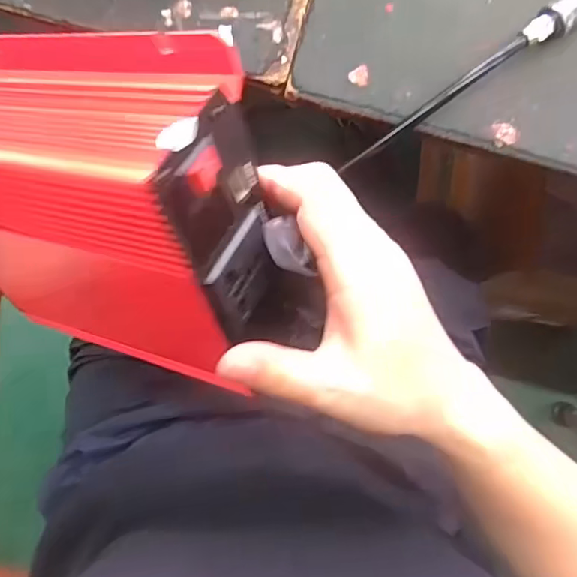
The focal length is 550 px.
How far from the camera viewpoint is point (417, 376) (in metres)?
0.244

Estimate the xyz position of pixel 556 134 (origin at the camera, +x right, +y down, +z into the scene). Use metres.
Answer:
(0.185, -0.107, 0.393)

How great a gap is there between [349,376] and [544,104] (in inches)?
10.73

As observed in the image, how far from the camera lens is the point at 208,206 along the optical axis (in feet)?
0.676

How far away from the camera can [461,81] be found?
1.245 ft

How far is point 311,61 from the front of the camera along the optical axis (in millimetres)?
374

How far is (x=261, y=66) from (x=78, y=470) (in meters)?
0.341

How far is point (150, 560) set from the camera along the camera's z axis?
25.7cm

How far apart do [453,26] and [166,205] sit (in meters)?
0.295

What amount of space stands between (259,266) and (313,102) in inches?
7.06

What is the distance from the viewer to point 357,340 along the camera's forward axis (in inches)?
9.17

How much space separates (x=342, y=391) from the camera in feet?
0.759

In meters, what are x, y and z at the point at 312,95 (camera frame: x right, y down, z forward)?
(0.015, -0.131, 0.375)

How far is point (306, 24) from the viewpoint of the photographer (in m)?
0.377

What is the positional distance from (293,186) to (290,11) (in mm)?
202

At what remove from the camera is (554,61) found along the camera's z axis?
39.0cm

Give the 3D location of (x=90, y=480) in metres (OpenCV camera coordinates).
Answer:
(-0.154, 0.148, 0.411)

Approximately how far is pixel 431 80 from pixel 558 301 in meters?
0.792
